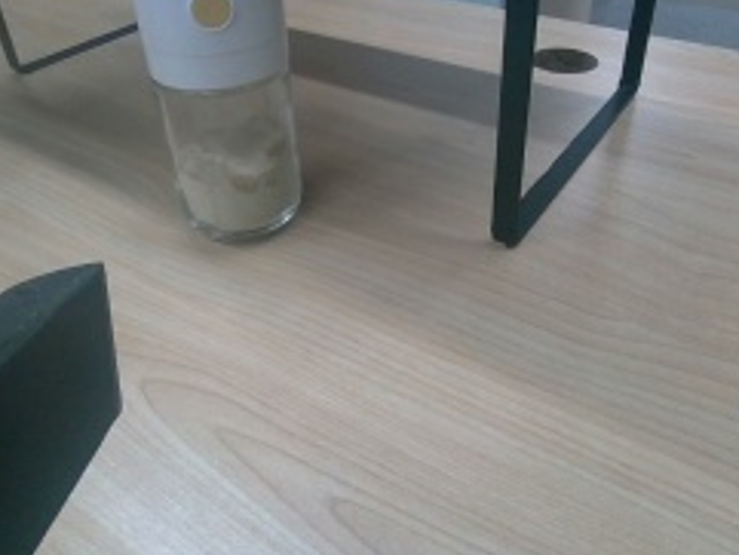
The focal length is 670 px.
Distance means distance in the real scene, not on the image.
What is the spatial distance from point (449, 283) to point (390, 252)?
4.3 cm

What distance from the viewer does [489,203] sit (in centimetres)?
43.0

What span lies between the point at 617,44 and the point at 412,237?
1.229ft

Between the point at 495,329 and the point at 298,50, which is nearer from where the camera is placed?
the point at 495,329

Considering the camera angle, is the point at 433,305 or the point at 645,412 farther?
the point at 433,305

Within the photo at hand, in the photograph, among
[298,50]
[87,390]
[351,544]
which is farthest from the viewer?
[298,50]

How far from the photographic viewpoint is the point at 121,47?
0.667 metres

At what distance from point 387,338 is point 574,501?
0.383ft

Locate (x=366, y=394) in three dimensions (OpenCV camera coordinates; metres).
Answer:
(-0.001, 0.053, 0.311)

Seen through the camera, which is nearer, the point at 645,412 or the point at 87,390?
the point at 87,390

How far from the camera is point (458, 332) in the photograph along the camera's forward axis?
1.118 ft

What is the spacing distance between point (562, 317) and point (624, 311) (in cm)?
3.3

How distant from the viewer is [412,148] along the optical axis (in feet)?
1.601

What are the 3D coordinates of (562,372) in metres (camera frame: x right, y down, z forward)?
(0.092, 0.045, 0.318)

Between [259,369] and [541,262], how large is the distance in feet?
0.560

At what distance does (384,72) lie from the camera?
1.969ft

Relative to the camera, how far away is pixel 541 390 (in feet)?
1.017

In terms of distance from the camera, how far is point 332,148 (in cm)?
49.1

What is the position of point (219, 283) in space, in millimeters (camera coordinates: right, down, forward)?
(-85, 3, 376)

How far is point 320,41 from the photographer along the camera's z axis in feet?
2.179

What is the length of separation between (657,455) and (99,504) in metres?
0.230

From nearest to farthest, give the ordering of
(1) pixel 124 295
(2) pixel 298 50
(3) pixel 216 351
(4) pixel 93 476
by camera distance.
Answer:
(4) pixel 93 476, (3) pixel 216 351, (1) pixel 124 295, (2) pixel 298 50

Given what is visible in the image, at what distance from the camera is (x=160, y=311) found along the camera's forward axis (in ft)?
1.179
